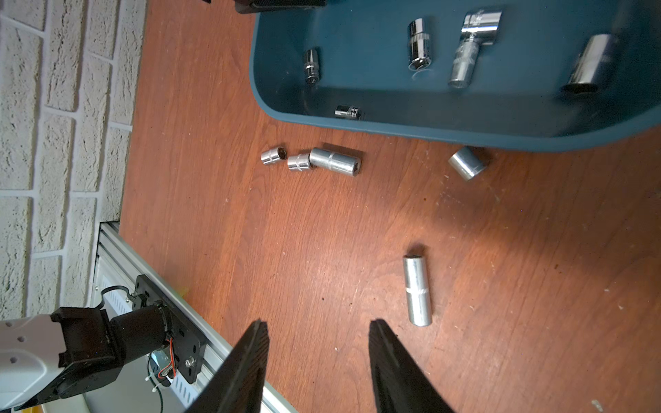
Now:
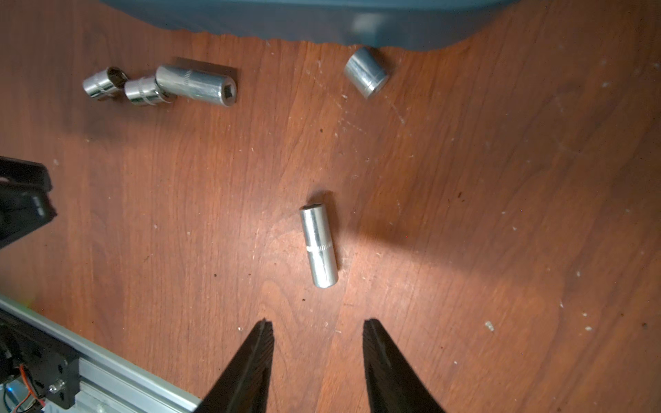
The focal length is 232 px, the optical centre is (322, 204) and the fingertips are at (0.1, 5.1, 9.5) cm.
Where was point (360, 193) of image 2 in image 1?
[456, 252]
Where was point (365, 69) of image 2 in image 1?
[466, 161]
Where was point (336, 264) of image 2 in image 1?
[430, 308]
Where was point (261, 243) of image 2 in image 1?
[364, 279]
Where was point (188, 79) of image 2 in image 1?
[331, 158]
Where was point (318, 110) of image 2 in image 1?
[423, 184]
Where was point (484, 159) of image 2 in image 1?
[582, 238]
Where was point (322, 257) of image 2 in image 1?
[419, 300]
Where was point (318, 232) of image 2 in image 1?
[418, 277]
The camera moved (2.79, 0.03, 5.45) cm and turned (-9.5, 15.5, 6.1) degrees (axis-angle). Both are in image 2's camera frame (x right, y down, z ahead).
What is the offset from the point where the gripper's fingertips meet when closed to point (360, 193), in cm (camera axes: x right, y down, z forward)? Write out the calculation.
Same point in image 1: (456, 252)
Lens distortion: small
Corrected for the turn = (456, 252) rotated by (9.5, -15.5, -6.1) degrees = (383, 200)
Parallax in x = 383 - 360 = 23 px
Pixels from centre = 383 - 322 = 61 px
Depth = (focal length * move right - pixels from centre * move ahead) / parallax = (232 * 2.79 - 61 * 5.45) / 23 = (647.28 - 332.45) / 23 = 314.83 / 23 = 13.7 cm
Right of the camera = (x - centre x) * depth / focal length = (360 - 322) * 13.7 / 232 = 2.2 cm
Down from the camera = (y - centre y) * depth / focal length = (193 - 204) * 13.7 / 232 = -0.6 cm
Offset = (right, down, depth) - fingertips = (2.2, -0.6, 13.7) - (0.1, 5.1, 9.5) = (2.1, -5.7, 4.2) cm
Would the fingertips close on that exact spot? no
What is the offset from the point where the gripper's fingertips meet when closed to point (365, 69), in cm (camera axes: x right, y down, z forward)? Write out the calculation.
Same point in image 1: (466, 161)
Lens distortion: small, but non-square pixels can throw off triangulation
Depth by eye ~ 11.6 cm
Right of the camera ~ 2.1 cm
Down from the camera ~ -6.3 cm
Offset = (right, down, depth) - fingertips = (2.1, -6.3, 11.6) - (0.1, 5.1, 9.5) = (2.0, -11.4, 2.1) cm
Would the fingertips close on that exact spot? no
